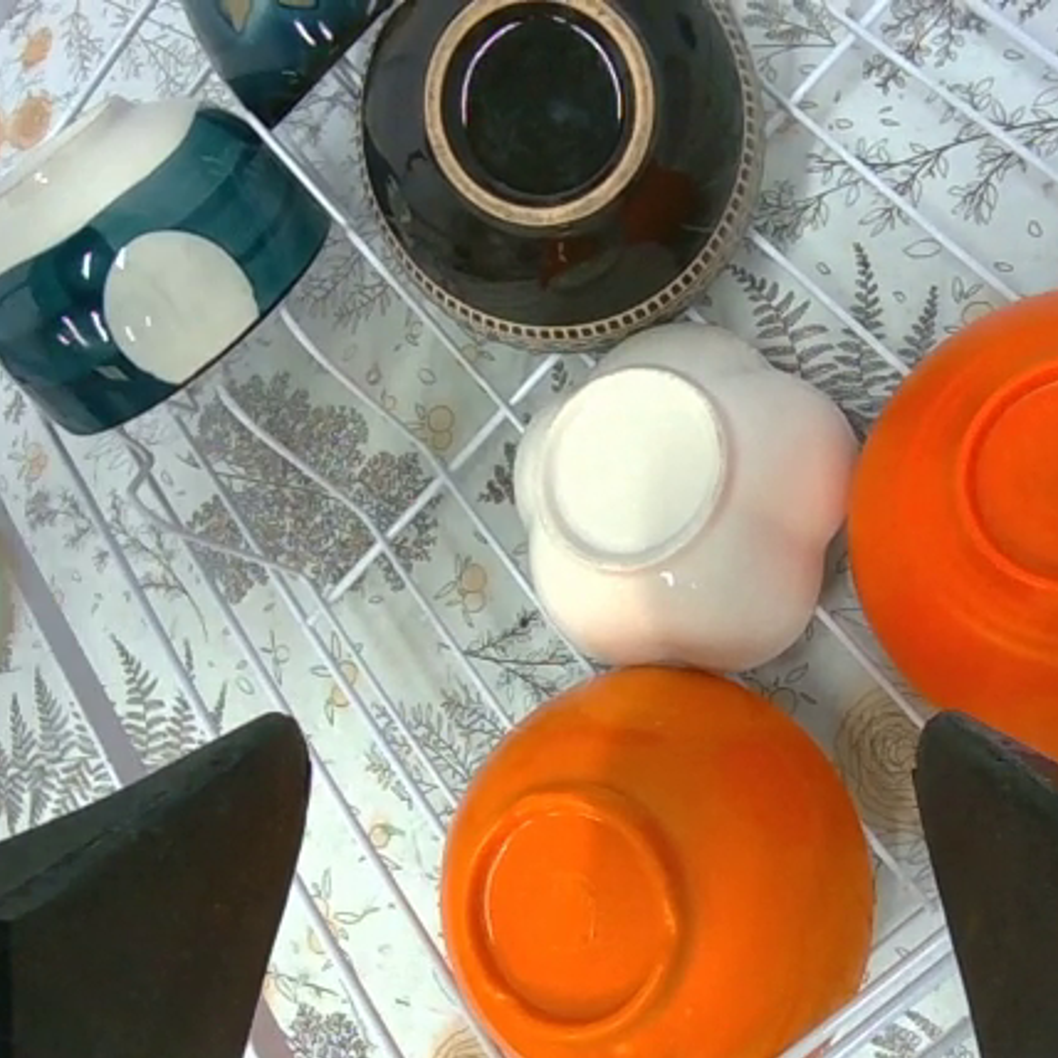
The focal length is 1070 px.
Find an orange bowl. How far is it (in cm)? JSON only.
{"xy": [661, 876], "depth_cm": 23.3}
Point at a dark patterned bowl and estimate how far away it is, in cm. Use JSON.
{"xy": [557, 124], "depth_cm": 24.5}
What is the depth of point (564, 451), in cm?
27.4
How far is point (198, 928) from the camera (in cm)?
11.1
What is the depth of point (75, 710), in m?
0.441
